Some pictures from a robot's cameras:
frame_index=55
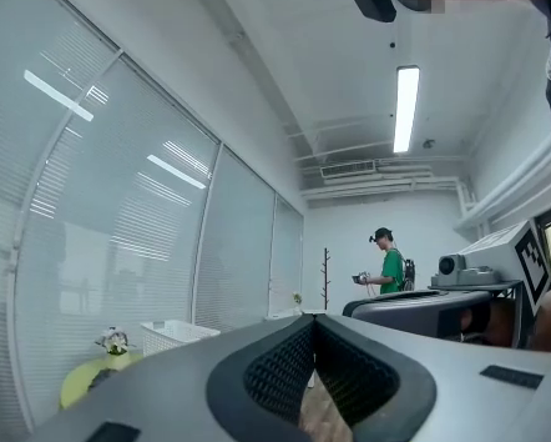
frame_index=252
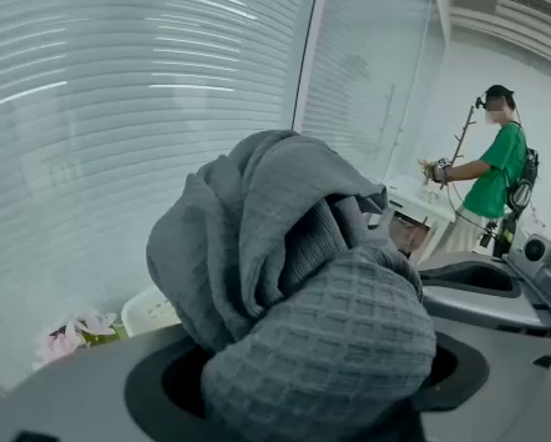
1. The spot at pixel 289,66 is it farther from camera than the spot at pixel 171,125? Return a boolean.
True
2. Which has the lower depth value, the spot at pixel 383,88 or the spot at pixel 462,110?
The spot at pixel 383,88.
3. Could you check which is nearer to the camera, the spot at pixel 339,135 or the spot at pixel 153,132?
The spot at pixel 153,132.
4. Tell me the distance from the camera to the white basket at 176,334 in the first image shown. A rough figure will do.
0.9 metres.
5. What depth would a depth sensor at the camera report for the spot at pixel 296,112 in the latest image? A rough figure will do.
0.5 metres.
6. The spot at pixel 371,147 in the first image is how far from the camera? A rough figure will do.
2.7 metres.
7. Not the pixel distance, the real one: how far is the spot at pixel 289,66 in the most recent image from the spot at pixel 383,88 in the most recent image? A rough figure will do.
0.6 metres.
